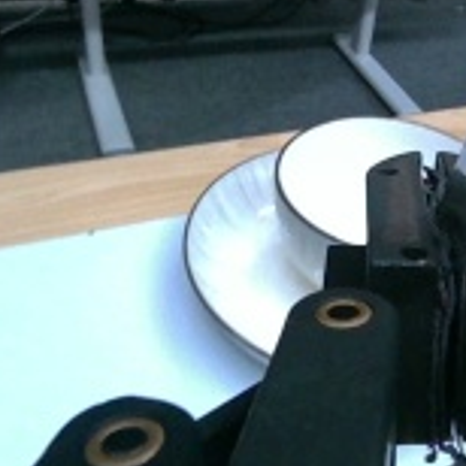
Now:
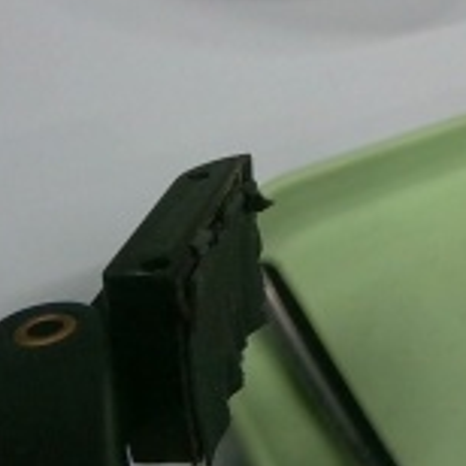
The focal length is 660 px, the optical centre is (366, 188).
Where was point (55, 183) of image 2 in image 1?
out of view
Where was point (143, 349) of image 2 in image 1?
on the gripper
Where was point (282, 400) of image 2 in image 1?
out of view
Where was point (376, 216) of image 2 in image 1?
out of view
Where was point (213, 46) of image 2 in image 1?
hidden
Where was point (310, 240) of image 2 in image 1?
out of view
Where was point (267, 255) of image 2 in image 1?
out of view
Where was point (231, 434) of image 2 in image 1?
out of view
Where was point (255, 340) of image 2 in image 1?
out of view
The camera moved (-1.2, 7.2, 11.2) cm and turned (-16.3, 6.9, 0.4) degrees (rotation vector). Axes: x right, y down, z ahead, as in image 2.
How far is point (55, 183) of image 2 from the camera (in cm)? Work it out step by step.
Match in image 1: out of view, so can't triangulate
Depth by eye: about 14.3 cm
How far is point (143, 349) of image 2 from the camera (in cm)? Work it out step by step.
Match in image 1: it moves with the camera, so can't triangulate
Depth by eye: about 7.1 cm
